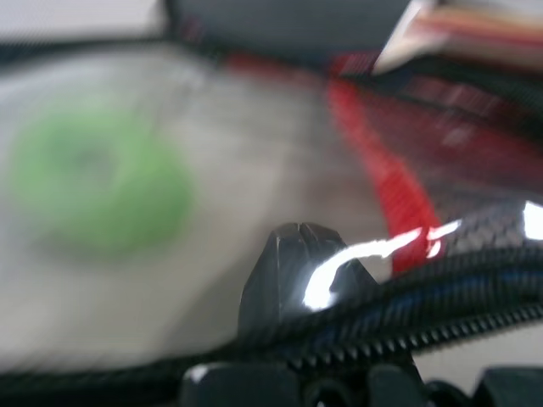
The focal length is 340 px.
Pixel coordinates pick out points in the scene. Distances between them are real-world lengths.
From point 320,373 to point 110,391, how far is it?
0.127 feet

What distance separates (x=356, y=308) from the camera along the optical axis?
0.071 m

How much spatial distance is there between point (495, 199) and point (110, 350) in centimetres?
14.6

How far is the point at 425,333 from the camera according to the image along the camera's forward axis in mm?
70

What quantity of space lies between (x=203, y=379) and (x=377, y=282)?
0.165ft

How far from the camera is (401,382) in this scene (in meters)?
0.053

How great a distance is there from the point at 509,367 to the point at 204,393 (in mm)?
50

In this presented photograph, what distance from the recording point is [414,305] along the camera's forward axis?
74mm

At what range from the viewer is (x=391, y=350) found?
66mm

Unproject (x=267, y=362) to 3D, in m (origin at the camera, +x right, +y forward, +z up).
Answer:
(-0.001, 0.061, -0.029)

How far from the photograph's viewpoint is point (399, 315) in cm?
7.2

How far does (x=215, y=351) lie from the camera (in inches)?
2.61

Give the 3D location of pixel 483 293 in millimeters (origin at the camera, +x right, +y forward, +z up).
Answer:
(48, 75, -20)

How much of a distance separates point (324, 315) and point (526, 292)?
0.047 m

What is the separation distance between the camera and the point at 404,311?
0.239 feet

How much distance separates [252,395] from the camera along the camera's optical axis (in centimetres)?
4.5

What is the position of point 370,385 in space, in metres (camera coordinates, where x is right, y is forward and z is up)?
(0.016, 0.052, -0.029)
